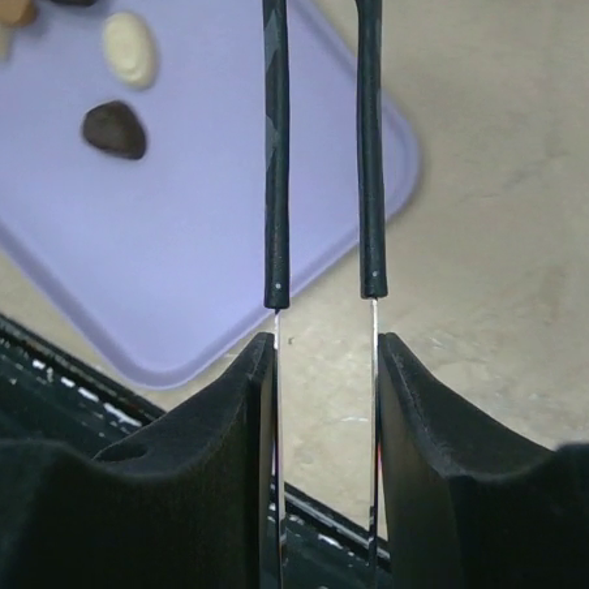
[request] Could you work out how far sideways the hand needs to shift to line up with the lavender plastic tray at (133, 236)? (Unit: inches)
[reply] 4.5 left
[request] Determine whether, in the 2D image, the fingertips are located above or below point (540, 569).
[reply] Above.
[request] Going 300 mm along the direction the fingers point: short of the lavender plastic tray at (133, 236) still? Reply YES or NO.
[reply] NO.
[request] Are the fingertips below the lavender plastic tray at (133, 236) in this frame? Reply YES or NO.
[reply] YES.
